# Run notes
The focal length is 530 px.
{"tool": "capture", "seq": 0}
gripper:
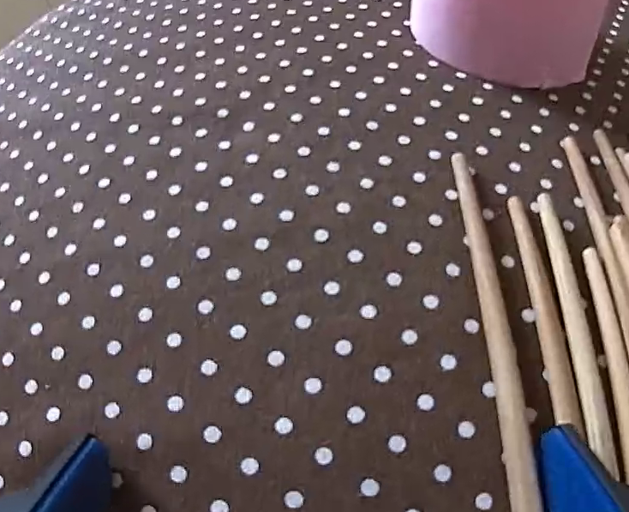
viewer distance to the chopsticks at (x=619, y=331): 5 in.
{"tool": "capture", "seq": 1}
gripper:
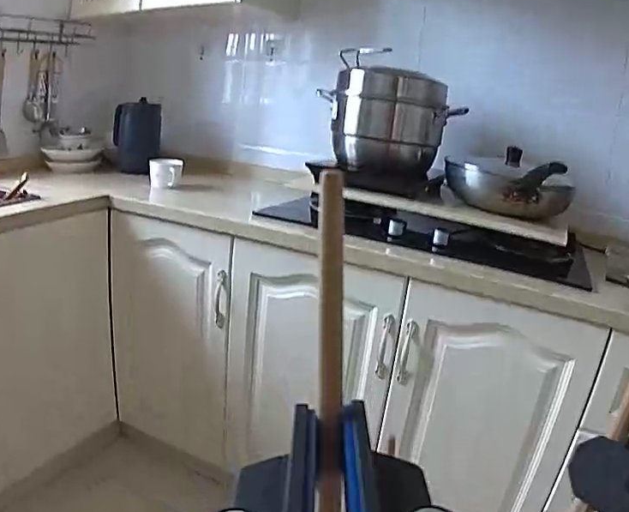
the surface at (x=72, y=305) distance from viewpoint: 50 in.
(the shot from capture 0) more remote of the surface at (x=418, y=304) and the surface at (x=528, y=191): The surface at (x=528, y=191).
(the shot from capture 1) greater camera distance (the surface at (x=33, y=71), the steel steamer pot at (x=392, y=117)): The surface at (x=33, y=71).
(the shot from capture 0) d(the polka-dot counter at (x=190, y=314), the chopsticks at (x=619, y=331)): 4 in.
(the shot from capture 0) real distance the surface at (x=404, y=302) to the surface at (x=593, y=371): 2 in.
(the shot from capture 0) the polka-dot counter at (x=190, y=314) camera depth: 5 in.
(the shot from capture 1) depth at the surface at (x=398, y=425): 43 in.
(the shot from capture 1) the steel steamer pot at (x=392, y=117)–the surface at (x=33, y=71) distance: 49 in.
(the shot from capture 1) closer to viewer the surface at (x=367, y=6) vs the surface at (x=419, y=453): The surface at (x=419, y=453).
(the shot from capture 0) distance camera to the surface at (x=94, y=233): 6 in.
